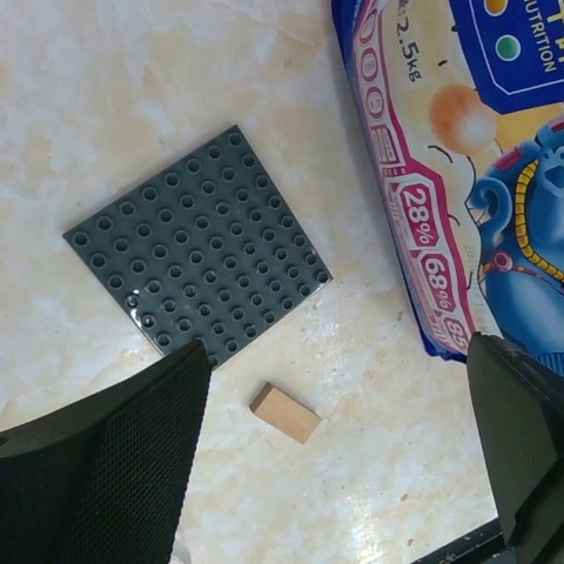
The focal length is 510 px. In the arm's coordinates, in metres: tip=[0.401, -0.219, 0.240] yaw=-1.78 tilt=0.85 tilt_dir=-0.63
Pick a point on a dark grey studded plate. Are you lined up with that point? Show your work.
Dark grey studded plate: at (195, 249)
Going straight down, the gripper lands at: (211, 279)
Gap right in the picture: about -0.009 m
Gap up in the picture: about 0.020 m
Picture right, in the arm's axes = (cos(yaw), sin(yaw)) = (cos(-1.78), sin(-1.78)) = (-0.208, -0.978)
Picture up, in the arm's axes = (-sin(yaw), cos(yaw)) = (0.978, -0.208)
Move = gap right * picture right + gap up * picture up = -0.009 * (-0.208, -0.978) + 0.020 * (0.978, -0.208) = (0.021, 0.005) m
Target = tip + move = (0.401, -0.219) + (0.021, 0.005) = (0.422, -0.214) m
Distance to move = sqrt(0.021^2 + 0.005^2) = 0.022 m
Lined up (within 0.02 m)? 0.022 >= 0.02, so no
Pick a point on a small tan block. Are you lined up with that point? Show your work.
Small tan block: at (275, 408)
Going straight down, the gripper lands at: (211, 279)
Gap right in the picture: about 0.045 m
Gap up in the picture: about -0.097 m
Picture right, in the arm's axes = (cos(yaw), sin(yaw)) = (cos(-1.78), sin(-1.78)) = (-0.208, -0.978)
Picture up, in the arm's axes = (-sin(yaw), cos(yaw)) = (0.978, -0.208)
Move = gap right * picture right + gap up * picture up = 0.045 * (-0.208, -0.978) + (-0.097) * (0.978, -0.208) = (-0.104, -0.024) m
Target = tip + move = (0.401, -0.219) + (-0.104, -0.024) = (0.297, -0.243) m
Distance to move = sqrt((-0.104)^2 + (-0.024)^2) = 0.107 m
Lined up (within 0.02 m)? 0.107 >= 0.02, so no
